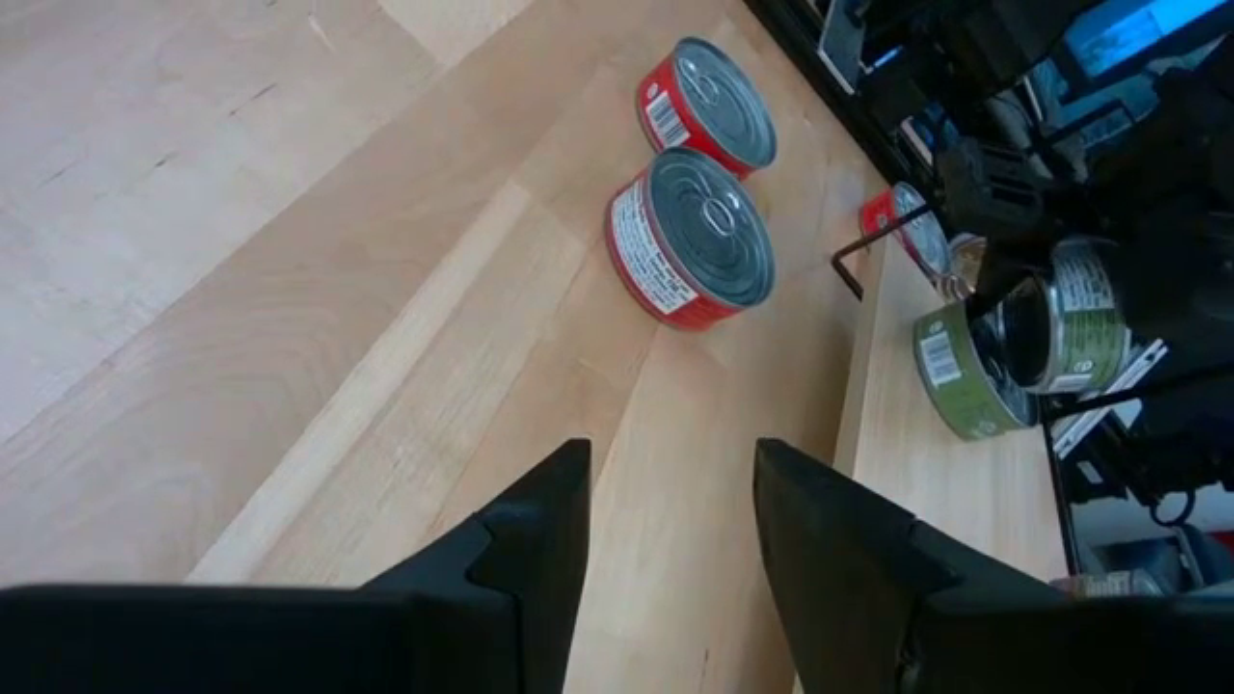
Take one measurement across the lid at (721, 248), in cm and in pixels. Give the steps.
Physical size ≈ 8.4 cm
Opposite edges: (671, 149), (749, 304)
Apparent size = √((749 − 671)² + (304 − 149)²) = 174 px
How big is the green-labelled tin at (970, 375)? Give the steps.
Physical size ≈ 7.7 cm
Opposite edges: (935, 311), (1001, 433)
Apparent size = √((1001 − 935)² + (433 − 311)²) = 139 px
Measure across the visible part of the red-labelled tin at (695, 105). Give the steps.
Physical size ≈ 8.1 cm
Opposite edges: (656, 66), (758, 169)
Apparent size = √((758 − 656)² + (169 − 66)²) = 145 px
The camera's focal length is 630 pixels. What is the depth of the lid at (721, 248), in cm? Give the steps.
Depth = focal length × physical size ÷ apparent size = 630 × 8.4 ÷ 174 = 30.4 cm
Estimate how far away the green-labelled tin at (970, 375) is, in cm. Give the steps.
Depth = focal length × physical size ÷ apparent size = 630 × 7.7 ÷ 139 = 34.9 cm
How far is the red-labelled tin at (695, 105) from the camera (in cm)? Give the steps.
Depth = focal length × physical size ÷ apparent size = 630 × 8.1 ÷ 145 = 35.2 cm
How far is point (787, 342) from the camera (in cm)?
36.7
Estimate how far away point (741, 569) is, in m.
0.273
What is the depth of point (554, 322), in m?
0.255
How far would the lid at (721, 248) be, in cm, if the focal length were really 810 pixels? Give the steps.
Depth = focal length × physical size ÷ apparent size = 810 × 8.4 ÷ 174 = 39.1 cm
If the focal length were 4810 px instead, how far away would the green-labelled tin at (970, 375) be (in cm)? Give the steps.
Depth = focal length × physical size ÷ apparent size = 4810 × 7.7 ÷ 139 = 266.5 cm
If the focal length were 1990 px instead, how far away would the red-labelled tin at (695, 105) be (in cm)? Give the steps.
Depth = focal length × physical size ÷ apparent size = 1990 × 8.1 ÷ 145 = 111.2 cm
